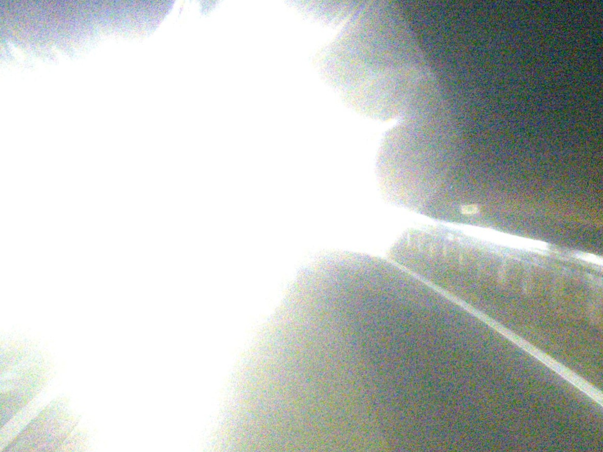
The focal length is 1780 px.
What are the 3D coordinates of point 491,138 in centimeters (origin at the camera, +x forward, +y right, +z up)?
(5142, 549, 251)

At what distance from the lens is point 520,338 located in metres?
16.1

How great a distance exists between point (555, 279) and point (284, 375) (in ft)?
32.6

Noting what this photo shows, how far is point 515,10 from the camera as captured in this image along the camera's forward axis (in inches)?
1796

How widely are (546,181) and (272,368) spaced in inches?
753

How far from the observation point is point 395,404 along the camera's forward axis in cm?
1176

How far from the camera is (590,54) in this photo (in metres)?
40.7

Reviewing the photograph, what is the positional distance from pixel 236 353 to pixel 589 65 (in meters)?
27.2

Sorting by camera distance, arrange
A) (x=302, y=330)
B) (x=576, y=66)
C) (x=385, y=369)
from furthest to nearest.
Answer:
1. (x=576, y=66)
2. (x=302, y=330)
3. (x=385, y=369)

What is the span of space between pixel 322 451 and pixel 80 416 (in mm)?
2065

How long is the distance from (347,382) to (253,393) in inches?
47.1

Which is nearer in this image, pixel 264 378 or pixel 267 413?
pixel 267 413

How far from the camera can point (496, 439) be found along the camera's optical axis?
9.90 m

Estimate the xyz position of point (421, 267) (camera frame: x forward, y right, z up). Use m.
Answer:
(27.04, 1.82, -0.63)

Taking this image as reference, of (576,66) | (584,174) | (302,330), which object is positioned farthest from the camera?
(576,66)

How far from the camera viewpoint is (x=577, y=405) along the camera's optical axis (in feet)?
37.8

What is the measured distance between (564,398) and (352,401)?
1.40 metres

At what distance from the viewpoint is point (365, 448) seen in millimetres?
9514

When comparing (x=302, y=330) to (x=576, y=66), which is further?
(x=576, y=66)

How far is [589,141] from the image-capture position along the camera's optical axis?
35.4 metres

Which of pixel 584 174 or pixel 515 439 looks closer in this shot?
pixel 515 439

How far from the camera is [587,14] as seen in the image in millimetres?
40599

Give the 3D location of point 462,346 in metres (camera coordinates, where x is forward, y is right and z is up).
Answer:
(15.16, 1.37, -1.02)
